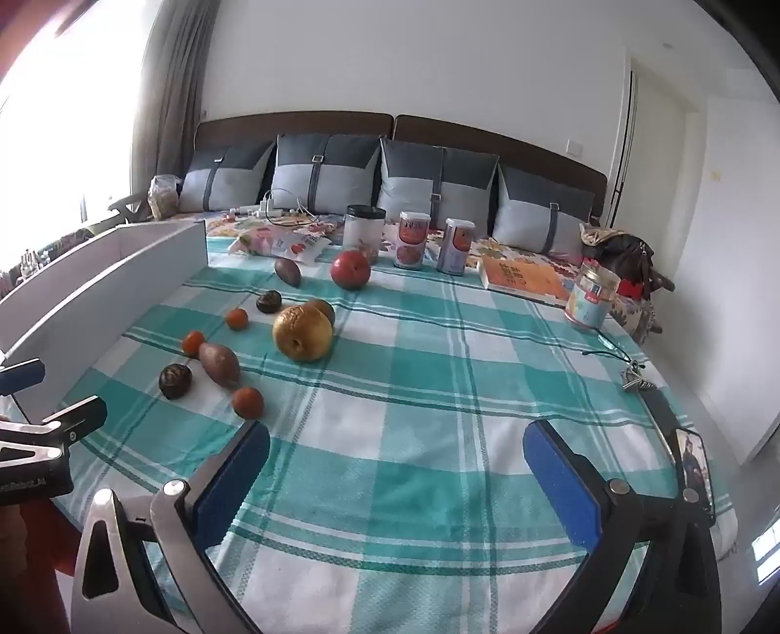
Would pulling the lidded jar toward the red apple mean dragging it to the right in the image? no
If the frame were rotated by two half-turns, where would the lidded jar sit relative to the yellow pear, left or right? right
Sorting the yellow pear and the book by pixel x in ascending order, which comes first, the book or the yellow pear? the yellow pear
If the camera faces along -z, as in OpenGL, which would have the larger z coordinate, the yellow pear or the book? the yellow pear
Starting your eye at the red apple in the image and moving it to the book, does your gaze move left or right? right
